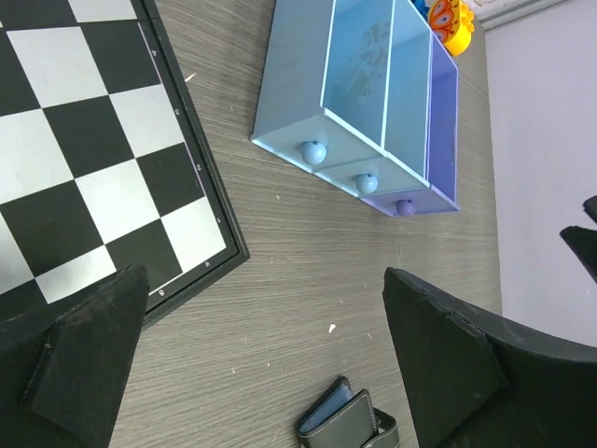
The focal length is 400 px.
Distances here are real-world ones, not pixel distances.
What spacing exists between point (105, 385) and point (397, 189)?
31.5 centimetres

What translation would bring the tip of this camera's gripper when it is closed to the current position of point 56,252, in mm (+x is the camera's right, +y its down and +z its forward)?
(-100, -5, 32)

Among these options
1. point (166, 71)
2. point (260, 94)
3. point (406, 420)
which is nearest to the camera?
point (166, 71)

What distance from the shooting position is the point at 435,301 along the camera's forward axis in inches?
4.22

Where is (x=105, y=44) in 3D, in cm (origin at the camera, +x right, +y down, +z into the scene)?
(-10.3, -9.6, 20.7)

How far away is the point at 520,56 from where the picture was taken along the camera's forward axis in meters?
0.780

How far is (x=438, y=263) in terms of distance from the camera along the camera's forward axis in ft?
1.820

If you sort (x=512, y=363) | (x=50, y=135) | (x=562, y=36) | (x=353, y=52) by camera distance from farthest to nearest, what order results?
(x=562, y=36) → (x=353, y=52) → (x=50, y=135) → (x=512, y=363)

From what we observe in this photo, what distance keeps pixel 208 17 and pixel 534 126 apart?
682 mm

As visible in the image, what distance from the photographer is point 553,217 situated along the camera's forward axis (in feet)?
2.394

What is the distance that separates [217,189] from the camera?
25.5 cm

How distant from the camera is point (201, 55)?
0.280 m

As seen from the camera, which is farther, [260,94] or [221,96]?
[260,94]

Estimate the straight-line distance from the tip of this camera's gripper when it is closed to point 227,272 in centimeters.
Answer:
11.4

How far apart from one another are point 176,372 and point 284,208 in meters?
0.151

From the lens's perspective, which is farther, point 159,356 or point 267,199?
point 267,199

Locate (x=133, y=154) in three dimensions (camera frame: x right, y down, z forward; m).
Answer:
(-0.090, -0.038, 0.214)

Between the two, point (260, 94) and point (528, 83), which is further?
point (528, 83)

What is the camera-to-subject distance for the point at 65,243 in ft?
0.604

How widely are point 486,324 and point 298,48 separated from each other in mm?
259

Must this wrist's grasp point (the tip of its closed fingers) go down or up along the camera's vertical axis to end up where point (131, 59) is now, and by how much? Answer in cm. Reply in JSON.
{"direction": "up", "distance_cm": 11.0}

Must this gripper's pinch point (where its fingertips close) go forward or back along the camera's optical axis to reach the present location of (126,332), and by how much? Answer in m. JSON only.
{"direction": "back", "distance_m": 0.026}

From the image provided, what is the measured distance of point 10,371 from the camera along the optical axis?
0.068 metres

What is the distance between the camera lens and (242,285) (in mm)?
292

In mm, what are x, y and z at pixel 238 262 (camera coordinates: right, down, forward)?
(-40, 26, 264)

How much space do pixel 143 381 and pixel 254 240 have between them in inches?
4.86

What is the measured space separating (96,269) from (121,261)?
14 mm
